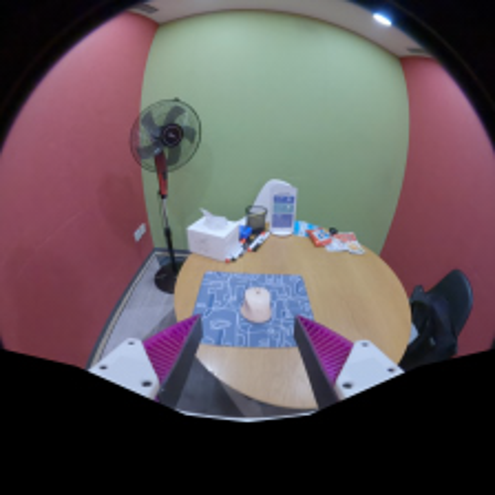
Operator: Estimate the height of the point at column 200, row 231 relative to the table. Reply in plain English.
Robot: Its height is 3.7 inches.
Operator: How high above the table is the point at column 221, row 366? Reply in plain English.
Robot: Its height is 0.0 inches.
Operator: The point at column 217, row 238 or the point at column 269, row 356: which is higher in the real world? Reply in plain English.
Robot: It's the point at column 217, row 238.
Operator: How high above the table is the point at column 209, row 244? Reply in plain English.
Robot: Its height is 2.1 inches.
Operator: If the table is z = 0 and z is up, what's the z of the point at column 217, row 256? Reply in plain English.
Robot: It's 0.6 inches up.
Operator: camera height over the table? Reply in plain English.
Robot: It's 15.2 inches up.
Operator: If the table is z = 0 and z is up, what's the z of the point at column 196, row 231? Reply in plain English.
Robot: Its height is 3.6 inches.
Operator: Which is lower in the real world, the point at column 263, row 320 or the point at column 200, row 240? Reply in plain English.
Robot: It's the point at column 263, row 320.
